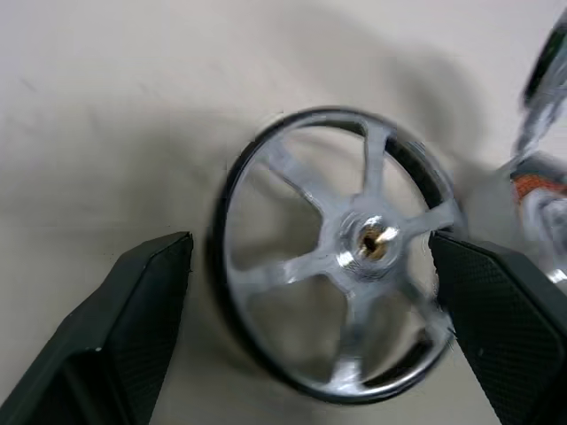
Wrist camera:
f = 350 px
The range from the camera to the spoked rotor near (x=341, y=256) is 9.2 cm.
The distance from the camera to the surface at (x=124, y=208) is 10.3 cm.
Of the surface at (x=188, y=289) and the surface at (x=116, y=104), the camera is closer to the surface at (x=188, y=289).
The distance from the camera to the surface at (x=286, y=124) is 10.5 cm.
